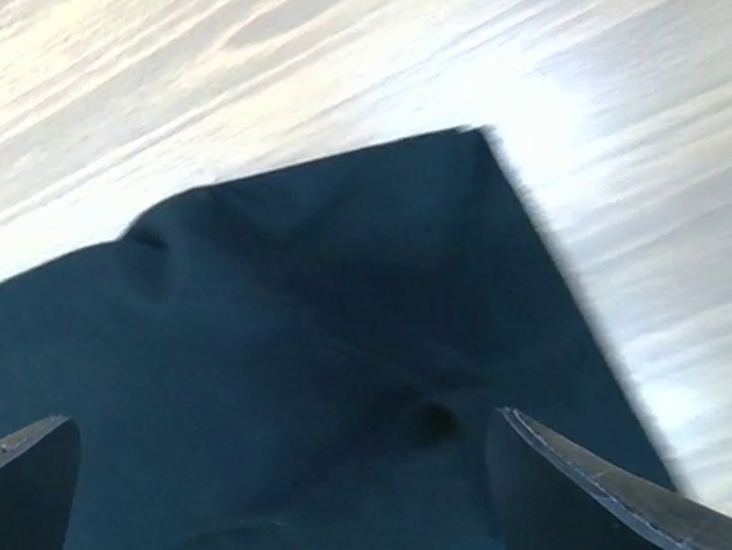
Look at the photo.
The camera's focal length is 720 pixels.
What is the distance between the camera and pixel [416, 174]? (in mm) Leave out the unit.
251
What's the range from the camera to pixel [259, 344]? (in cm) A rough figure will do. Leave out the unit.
26
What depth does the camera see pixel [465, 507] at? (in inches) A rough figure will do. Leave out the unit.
10
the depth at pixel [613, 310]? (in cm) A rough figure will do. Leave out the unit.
25
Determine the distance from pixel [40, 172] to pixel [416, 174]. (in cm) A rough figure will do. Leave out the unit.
14
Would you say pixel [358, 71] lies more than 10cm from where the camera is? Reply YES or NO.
YES.
